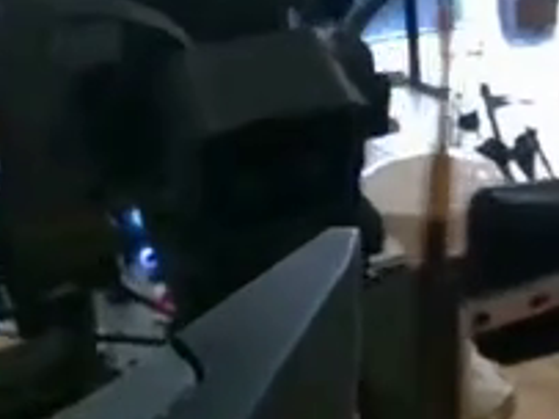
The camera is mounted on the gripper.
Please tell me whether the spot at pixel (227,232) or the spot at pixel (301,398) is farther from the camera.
spot at pixel (227,232)
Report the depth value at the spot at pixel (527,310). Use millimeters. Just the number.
264
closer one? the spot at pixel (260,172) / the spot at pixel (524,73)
spot at pixel (260,172)
